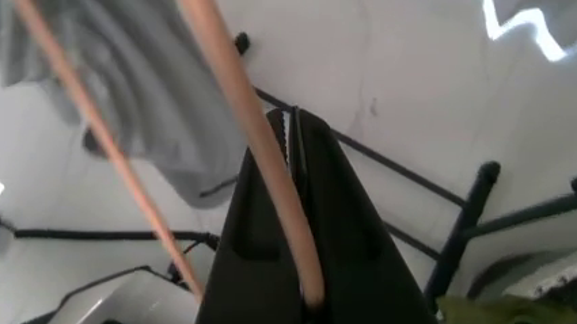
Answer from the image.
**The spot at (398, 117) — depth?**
117.9cm.

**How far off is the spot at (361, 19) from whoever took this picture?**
125.6cm.

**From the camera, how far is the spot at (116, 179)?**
110.9cm.

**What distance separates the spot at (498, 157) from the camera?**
115.7cm.

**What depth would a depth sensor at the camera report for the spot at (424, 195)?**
111.9cm.

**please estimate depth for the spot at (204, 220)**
108.2cm.

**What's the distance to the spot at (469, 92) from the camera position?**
120.4cm.

